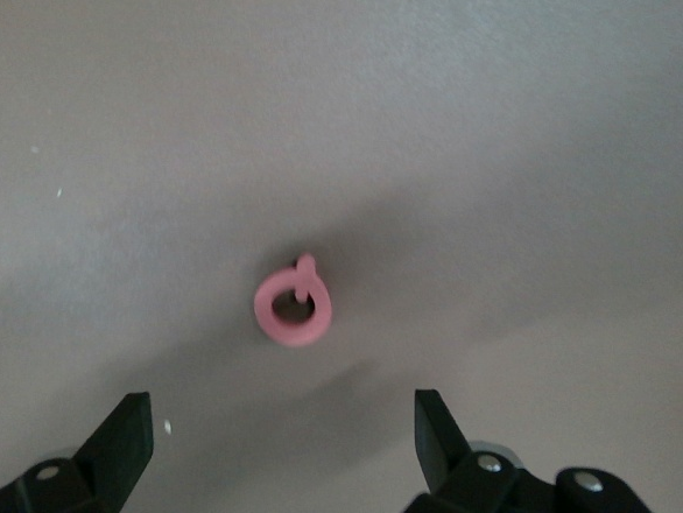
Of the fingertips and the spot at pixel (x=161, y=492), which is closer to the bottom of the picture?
The spot at pixel (x=161, y=492).
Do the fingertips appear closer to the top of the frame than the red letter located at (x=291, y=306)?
Nope.
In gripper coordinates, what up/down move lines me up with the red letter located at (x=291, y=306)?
Up 1.0 inches.
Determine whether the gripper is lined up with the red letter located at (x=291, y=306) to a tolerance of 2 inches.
Yep.
